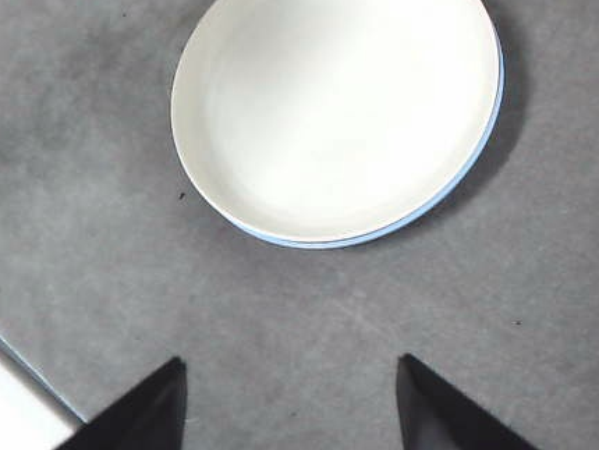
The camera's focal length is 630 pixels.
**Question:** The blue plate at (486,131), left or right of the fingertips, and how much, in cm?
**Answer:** right by 10.7 cm

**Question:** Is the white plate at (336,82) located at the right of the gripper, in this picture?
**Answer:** yep

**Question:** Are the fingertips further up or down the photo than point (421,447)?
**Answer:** up

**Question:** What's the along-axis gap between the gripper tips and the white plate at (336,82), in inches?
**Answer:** about 12.2 in

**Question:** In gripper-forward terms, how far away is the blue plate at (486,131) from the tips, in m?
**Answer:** about 0.233 m

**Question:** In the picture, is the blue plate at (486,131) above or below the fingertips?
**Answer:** above

